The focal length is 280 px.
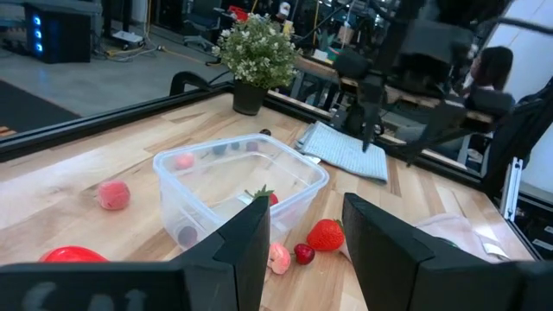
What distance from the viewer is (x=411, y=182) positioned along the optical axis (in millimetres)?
613

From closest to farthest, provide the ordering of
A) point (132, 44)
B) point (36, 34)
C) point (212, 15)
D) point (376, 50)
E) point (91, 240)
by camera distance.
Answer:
1. point (91, 240)
2. point (376, 50)
3. point (36, 34)
4. point (132, 44)
5. point (212, 15)

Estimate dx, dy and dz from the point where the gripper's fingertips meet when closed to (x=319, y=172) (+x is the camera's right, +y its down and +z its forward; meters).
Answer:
(0.037, -0.002, 0.225)

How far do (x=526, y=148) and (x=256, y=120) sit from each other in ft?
2.070

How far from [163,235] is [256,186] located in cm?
14.7

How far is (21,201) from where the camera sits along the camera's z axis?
0.271 meters

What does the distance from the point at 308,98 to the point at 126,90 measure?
71.56 inches

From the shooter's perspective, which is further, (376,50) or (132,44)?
(132,44)

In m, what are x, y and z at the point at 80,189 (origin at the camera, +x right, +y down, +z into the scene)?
(-0.222, 0.035, 0.309)

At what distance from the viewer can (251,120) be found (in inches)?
25.65

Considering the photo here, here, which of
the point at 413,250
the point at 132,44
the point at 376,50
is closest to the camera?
the point at 413,250

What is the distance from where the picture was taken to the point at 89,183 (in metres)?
0.321

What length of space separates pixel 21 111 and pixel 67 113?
253 millimetres

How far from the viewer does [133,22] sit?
4311 mm

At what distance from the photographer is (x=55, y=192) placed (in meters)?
0.295

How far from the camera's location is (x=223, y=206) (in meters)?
0.357

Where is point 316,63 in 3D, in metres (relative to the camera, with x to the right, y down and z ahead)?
(0.273, -0.695, 2.054)

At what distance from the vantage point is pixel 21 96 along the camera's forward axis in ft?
6.720

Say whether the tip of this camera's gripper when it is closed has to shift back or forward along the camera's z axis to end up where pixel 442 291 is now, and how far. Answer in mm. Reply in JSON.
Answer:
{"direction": "back", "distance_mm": 60}

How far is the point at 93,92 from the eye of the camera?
247.7cm

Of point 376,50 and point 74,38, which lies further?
point 74,38

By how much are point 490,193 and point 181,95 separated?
2.553ft

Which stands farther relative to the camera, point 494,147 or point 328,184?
point 494,147

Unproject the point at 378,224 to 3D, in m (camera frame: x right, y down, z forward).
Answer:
(0.027, 0.018, 0.077)

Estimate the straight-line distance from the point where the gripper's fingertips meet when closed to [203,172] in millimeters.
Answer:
229

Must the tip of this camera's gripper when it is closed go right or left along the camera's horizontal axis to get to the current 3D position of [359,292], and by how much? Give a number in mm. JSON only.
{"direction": "right", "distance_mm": 77}

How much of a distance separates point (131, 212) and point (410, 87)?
0.337 metres
